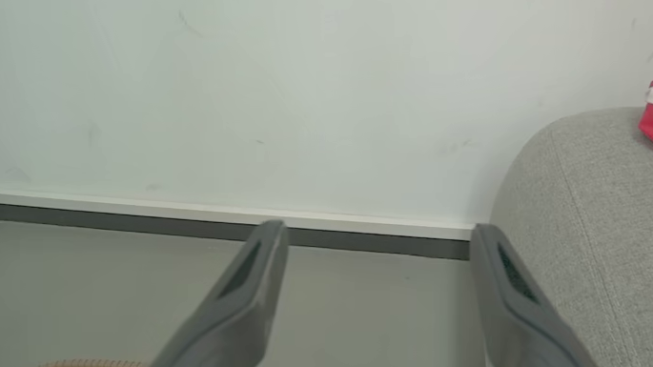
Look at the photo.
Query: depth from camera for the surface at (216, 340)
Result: approximately 7.6 cm
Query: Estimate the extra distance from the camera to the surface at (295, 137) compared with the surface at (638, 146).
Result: approximately 34.9 cm
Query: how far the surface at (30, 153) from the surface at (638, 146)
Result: approximately 88.9 cm
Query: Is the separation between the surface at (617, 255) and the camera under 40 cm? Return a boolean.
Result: true
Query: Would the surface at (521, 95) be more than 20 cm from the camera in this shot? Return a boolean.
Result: true
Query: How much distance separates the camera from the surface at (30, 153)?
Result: approximately 83.2 cm
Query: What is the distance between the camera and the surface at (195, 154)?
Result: approximately 75.3 cm
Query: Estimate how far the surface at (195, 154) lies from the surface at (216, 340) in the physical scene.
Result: approximately 70.4 cm
